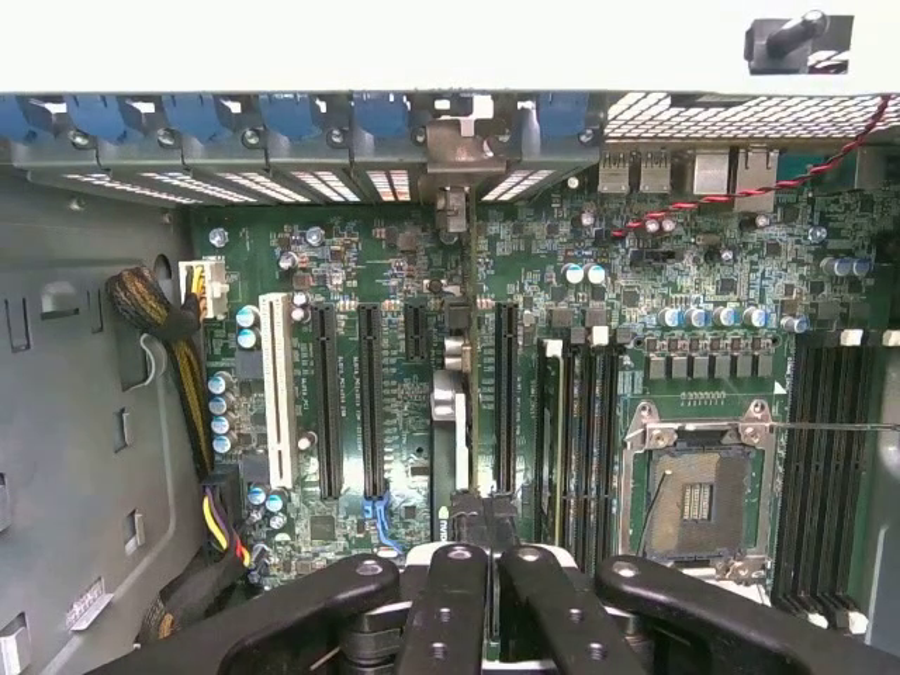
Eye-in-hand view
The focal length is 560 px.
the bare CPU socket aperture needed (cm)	4.8
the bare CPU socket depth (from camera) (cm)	26.8
